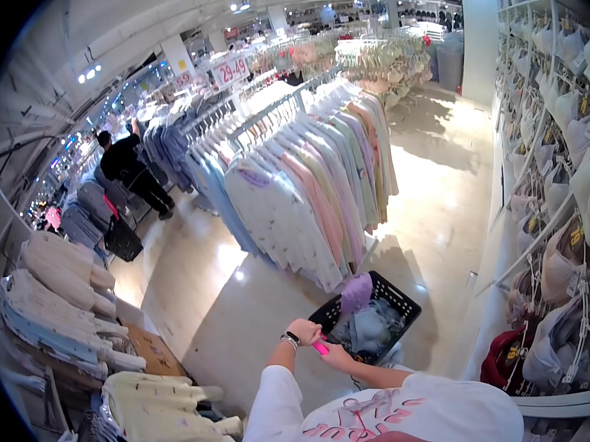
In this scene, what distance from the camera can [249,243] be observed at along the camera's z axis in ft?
4.06

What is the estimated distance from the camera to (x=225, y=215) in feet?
3.82

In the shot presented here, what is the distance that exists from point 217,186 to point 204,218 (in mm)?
1528

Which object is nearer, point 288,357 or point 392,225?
point 288,357

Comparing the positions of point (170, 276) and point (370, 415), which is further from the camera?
point (170, 276)

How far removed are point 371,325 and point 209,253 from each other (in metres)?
1.61

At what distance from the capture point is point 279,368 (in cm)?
41.1

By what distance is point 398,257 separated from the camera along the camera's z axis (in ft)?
5.15

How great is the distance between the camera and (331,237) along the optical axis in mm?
914

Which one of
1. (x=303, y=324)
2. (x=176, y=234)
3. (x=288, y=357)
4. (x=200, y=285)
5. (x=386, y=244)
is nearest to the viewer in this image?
(x=288, y=357)

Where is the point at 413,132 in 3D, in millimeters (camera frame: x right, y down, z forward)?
(1450, -1127, 2383)

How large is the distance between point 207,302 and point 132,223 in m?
1.98

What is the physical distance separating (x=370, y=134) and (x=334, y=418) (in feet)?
3.38

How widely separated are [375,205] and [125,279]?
282.0 centimetres

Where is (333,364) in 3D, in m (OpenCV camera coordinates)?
(0.097, 0.389, 0.521)

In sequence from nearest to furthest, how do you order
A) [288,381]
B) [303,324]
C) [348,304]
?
[288,381], [303,324], [348,304]

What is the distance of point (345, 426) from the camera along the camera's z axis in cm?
23.3

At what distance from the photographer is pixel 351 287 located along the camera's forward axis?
1.07m

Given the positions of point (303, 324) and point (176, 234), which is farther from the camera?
point (176, 234)

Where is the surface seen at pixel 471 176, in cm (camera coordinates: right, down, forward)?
(180.4, -48.2, 178.3)

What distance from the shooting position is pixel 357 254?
3.571ft

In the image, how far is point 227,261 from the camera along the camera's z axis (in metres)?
1.97

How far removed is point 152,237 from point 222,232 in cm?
116.8
